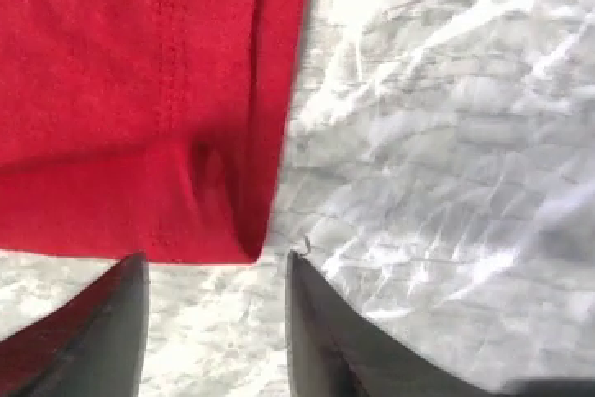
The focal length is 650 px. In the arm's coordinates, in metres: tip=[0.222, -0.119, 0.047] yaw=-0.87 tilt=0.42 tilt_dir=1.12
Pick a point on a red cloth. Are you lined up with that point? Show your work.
Red cloth: pixel (0, 22)
Where the gripper would land: (244, 194)
Gap right in the image ~ -0.064 m
Gap up in the image ~ 0.046 m
Image right, in the arm's axes = (cos(yaw), sin(yaw)) = (cos(-0.87), sin(-0.87)) = (0.645, -0.764)
Image up, in the arm's axes = (-sin(yaw), cos(yaw)) = (0.764, 0.645)
Move = gap right * image right + gap up * image up = -0.064 * (0.645, -0.764) + 0.046 * (0.764, 0.645) = (-0.006, 0.079) m
Target = tip + move = (0.222, -0.119) + (-0.006, 0.079) = (0.216, -0.040) m
Distance to move = sqrt((-0.006)**2 + 0.079**2) = 0.079 m
Lined up (within 0.02 m)? 0.079 >= 0.02, so no
